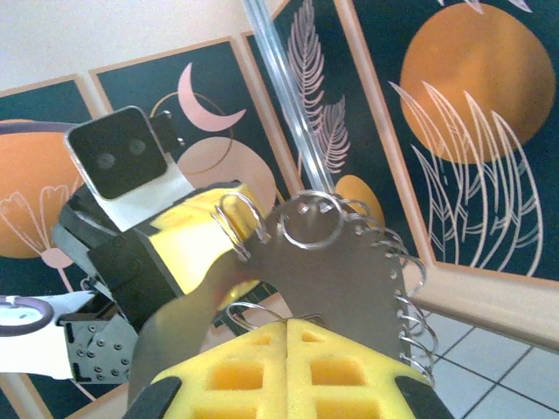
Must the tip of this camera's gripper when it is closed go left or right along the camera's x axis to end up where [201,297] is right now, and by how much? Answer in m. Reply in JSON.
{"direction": "left", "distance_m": 0.031}

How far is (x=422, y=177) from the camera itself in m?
0.637

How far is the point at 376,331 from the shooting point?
13.4cm

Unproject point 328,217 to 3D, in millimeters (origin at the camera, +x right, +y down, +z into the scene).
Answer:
(18, 2, 125)

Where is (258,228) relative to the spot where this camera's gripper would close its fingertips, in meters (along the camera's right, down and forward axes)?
(-0.009, -0.029, 0.032)

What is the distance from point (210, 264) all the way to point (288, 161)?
2.532 feet

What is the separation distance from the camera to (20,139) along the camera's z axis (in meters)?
0.644

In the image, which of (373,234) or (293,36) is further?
(293,36)

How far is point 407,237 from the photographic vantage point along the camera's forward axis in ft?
2.435

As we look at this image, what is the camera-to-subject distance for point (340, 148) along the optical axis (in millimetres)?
811

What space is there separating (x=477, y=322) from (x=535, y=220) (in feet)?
0.833

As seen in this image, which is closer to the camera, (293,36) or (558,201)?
(558,201)

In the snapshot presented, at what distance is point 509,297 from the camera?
584 millimetres

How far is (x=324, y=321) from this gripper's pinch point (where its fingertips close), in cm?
3.8

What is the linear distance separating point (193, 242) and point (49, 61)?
0.734 m

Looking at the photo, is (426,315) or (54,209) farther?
(426,315)

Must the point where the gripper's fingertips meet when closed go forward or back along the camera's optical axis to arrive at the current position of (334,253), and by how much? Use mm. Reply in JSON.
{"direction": "forward", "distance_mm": 32}

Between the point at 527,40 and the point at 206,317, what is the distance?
0.498 metres

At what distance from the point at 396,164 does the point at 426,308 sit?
1.072 feet

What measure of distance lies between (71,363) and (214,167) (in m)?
0.584

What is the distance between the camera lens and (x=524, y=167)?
475mm

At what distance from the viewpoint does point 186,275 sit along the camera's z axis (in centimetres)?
13.4

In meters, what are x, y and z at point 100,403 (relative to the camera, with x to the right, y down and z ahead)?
(-0.369, 0.395, 0.707)

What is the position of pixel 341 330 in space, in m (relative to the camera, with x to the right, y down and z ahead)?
(0.023, 0.044, 0.129)

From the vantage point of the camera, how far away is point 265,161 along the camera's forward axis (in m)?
0.860

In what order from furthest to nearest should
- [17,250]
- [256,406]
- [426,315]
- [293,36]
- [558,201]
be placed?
[293,36] → [426,315] → [17,250] → [558,201] → [256,406]

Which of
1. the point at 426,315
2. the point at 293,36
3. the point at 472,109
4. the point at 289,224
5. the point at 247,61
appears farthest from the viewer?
the point at 247,61
